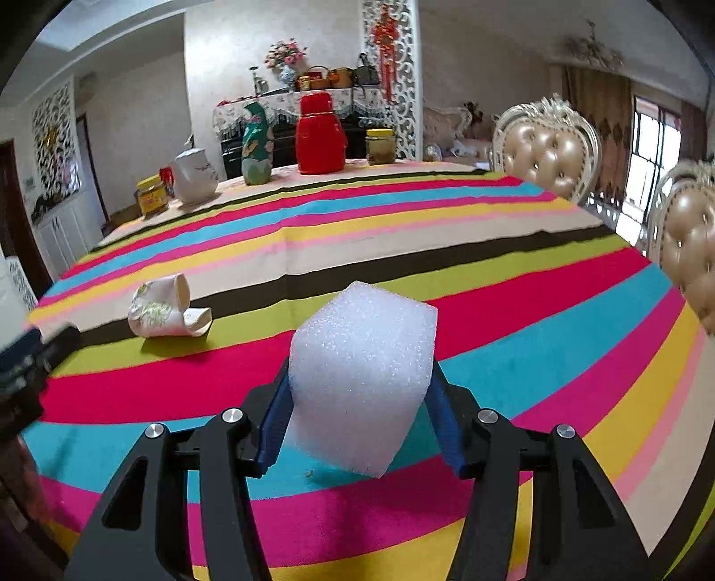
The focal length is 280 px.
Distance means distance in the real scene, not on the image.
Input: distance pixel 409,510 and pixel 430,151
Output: 260.5 centimeters.
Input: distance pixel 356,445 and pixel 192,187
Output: 70.2 centimeters.
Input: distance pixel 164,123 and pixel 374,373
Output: 382.5 centimeters.
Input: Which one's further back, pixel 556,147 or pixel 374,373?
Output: Pixel 556,147.
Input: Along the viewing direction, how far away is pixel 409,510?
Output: 11.1 centimeters.
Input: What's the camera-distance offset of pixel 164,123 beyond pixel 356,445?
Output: 209.9 centimeters.
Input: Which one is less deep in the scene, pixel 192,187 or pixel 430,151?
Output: Pixel 192,187.
